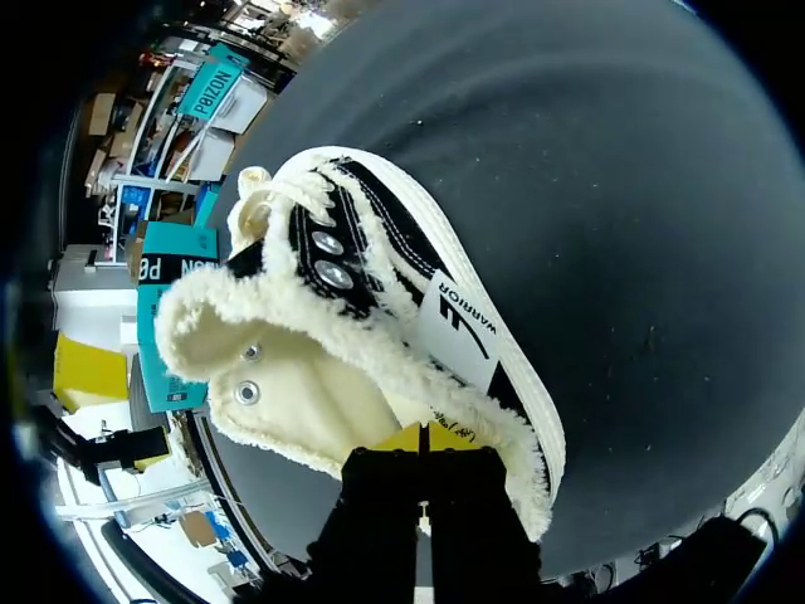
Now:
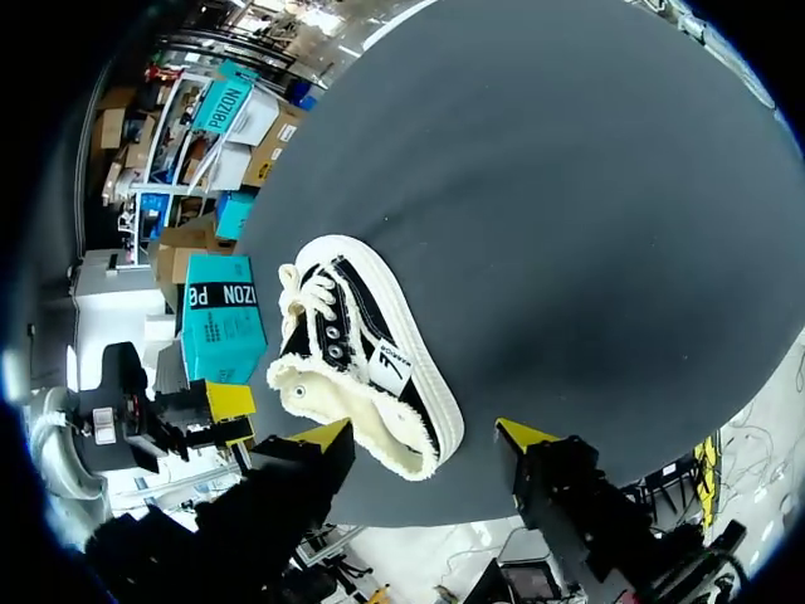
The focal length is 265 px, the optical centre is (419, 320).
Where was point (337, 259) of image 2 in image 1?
[340, 160]
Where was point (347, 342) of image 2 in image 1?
[363, 267]
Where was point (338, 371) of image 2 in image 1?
[348, 318]
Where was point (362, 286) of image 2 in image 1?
[385, 192]
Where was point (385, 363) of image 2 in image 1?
[453, 319]
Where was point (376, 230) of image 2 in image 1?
[401, 141]
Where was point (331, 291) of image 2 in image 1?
[327, 193]
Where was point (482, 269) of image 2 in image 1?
[590, 178]
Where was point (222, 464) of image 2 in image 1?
[191, 480]
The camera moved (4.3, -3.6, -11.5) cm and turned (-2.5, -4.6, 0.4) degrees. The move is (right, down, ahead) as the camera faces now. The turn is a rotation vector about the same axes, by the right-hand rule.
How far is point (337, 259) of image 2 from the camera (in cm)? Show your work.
Match in image 1: (340, 160)
Lens distortion: too large to triangulate
Depth ≈ 23.7 cm
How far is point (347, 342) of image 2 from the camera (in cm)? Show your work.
Match in image 1: (363, 267)
Lens distortion: small
With the camera's turn undone = (363, 267) rotated by (2.5, 4.6, -0.4) degrees = (384, 256)
Parallax in y = 256 - 342 = -86 px
Pixels from centre = 256 - 320 = -64 px
Depth = (focal length * move down - pixels from centre * move ahead) / parallax = (265 * (-3.6) - (-64) * (-11.5)) / (-86) = (-954 - 736) / (-86) = -1690 / (-86) = 19.7 cm
